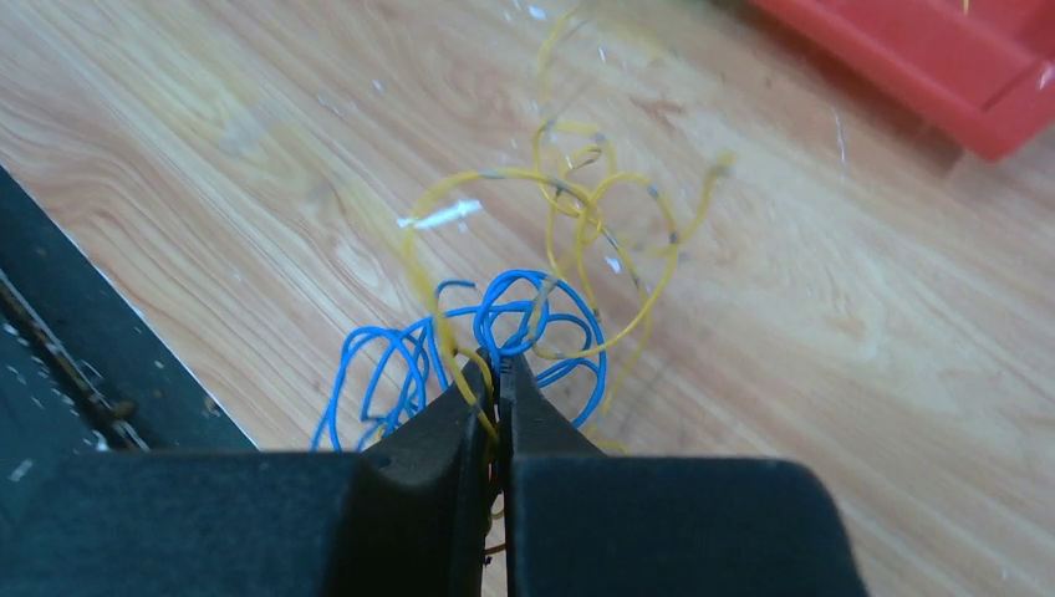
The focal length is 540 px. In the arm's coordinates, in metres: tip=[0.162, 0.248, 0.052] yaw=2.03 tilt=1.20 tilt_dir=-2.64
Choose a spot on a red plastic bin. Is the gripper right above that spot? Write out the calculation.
Red plastic bin: at (961, 62)
Going straight down, the gripper lands at: (518, 390)
Error right in the picture ≈ 0.144 m
Error up in the picture ≈ 0.096 m
Picture right, in the arm's axes = (cos(yaw), sin(yaw)) = (cos(2.03), sin(2.03)) = (-0.443, 0.896)
Picture up, in the arm's axes = (-sin(yaw), cos(yaw)) = (-0.896, -0.443)
Move = error right · picture right + error up · picture up = 0.144 · (-0.443, 0.896) + 0.096 · (-0.896, -0.443) = (-0.150, 0.086) m
Goal = tip + move = (0.162, 0.248) + (-0.150, 0.086) = (0.012, 0.334) m
Distance to move = √((-0.150)² + 0.086²) = 0.173 m
Lined up (within 0.02 m)? 0.173 ≥ 0.02, so no
